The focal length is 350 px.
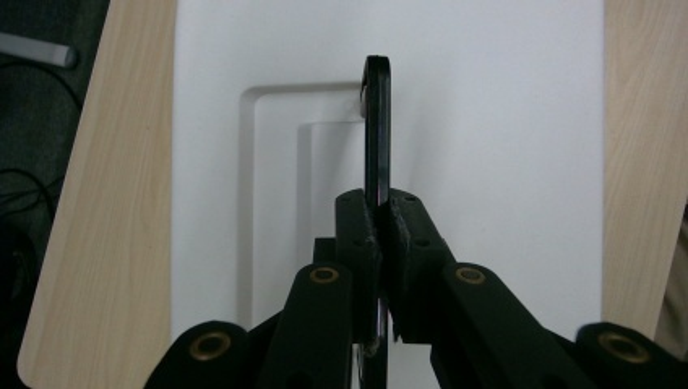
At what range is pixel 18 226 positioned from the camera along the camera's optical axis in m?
1.195

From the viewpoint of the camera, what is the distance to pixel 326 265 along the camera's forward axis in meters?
0.077

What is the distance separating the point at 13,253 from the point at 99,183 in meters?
1.123

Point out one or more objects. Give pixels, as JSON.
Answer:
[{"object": "handle", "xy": [375, 135]}, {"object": "lid", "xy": [502, 138]}]

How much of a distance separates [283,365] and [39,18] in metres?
1.707

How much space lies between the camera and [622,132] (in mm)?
305

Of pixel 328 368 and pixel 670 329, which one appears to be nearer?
pixel 328 368

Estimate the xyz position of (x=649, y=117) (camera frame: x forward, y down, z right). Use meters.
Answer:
(0.302, -0.067, 0.264)

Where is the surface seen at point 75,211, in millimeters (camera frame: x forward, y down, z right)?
(392, 19, -301)

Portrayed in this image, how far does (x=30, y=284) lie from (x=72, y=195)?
107.5 centimetres

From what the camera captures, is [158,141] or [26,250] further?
[26,250]

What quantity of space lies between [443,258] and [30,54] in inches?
64.39

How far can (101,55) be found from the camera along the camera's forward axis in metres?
0.396

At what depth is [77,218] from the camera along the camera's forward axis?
0.391 m

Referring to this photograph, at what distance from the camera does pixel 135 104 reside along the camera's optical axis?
0.386 meters

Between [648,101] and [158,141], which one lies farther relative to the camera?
[158,141]

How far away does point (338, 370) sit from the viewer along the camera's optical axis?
0.050 metres

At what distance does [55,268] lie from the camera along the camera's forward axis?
1.289 ft
